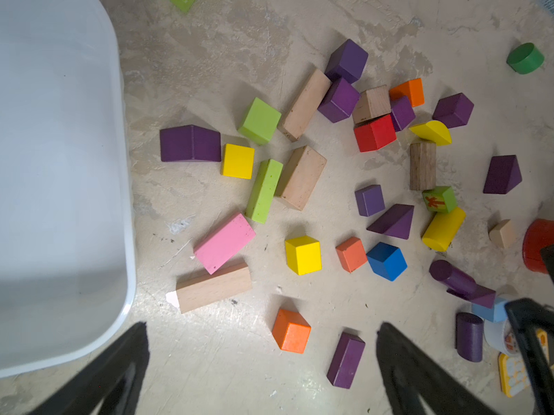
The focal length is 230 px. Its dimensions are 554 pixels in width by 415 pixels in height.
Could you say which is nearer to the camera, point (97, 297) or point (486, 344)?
point (97, 297)

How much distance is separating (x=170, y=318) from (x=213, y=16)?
0.935ft

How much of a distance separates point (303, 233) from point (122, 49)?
0.806 feet

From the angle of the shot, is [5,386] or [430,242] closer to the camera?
[5,386]

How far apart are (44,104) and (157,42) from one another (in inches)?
4.19

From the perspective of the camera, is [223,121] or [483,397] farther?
[483,397]

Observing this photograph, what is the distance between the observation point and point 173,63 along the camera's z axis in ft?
0.691

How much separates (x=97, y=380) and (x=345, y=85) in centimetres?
27.9

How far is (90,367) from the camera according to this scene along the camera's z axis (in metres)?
0.068

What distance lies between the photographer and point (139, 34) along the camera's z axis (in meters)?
0.198

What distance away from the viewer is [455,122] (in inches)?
12.85

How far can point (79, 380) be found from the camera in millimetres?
63

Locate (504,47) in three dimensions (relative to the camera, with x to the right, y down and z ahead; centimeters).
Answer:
(34.6, -22.9, 37.0)

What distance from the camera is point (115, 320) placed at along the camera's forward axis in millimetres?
160

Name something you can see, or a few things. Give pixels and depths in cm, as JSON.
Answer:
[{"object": "cylinder", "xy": [469, 336], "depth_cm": 36.8}, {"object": "wedge", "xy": [190, 144], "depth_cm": 20.1}]

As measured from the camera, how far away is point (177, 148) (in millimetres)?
205

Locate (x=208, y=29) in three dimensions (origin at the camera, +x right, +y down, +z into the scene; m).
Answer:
(-0.067, -0.163, 0.219)

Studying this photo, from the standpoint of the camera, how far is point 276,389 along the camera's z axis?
0.283 meters
